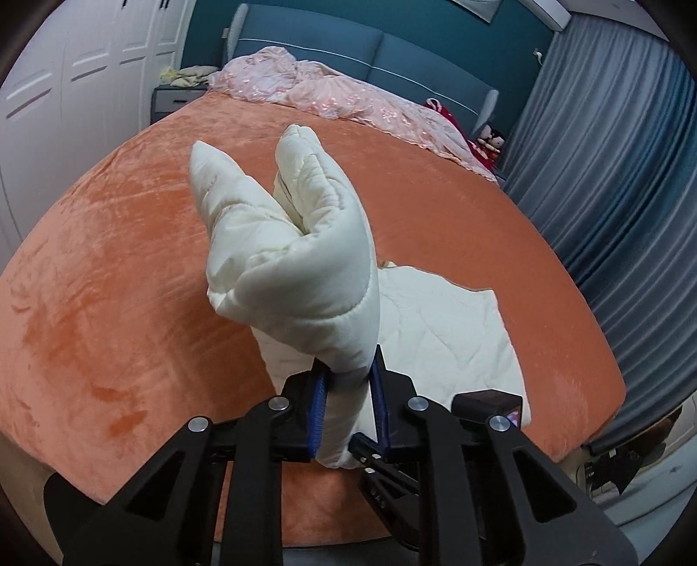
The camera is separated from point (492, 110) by 1.513 meters.
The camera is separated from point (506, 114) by 1.619 meters.
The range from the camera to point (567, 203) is 1.241 meters.
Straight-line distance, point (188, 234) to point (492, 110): 2.156 meters.
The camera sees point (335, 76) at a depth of 1.175 meters.
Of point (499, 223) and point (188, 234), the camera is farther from point (499, 223).
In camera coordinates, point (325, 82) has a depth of 1.123 meters.
